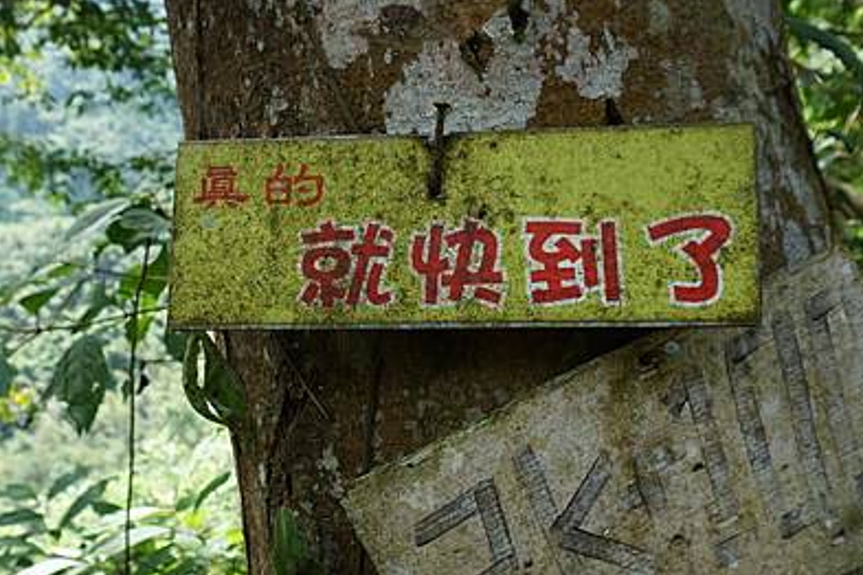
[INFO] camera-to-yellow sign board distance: 26 inches
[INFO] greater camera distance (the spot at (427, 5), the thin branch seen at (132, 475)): the thin branch seen at (132, 475)
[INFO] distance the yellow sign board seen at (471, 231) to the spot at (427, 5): 5 inches
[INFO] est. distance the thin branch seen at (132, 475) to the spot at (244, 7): 14 inches
